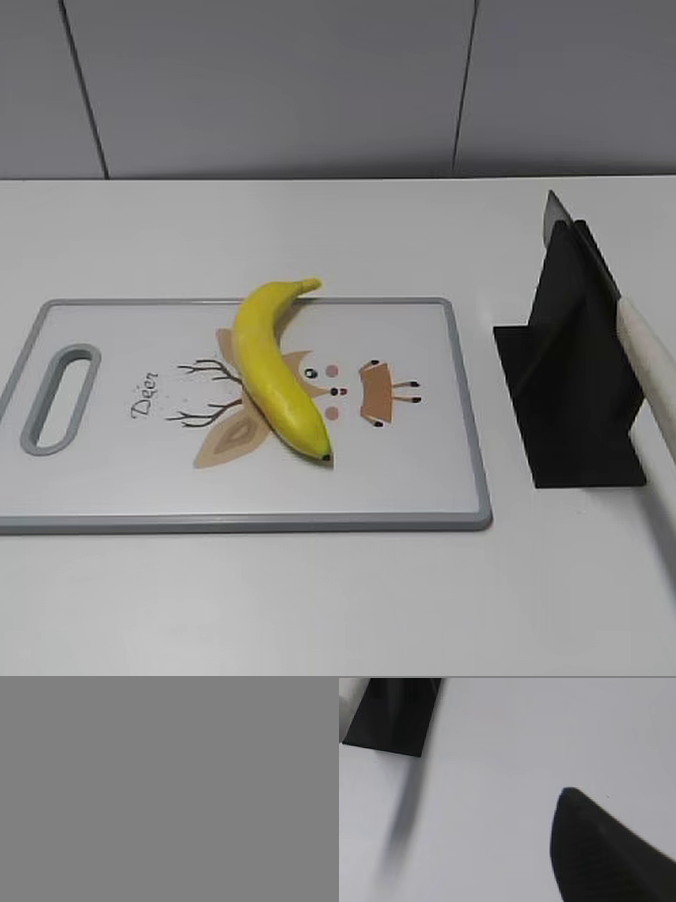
* **sideways alignment to the knife at pixel 360,683:** 5.2 cm to the left
* **tool tip to the knife at pixel 360,683 along axis:** 17.1 cm
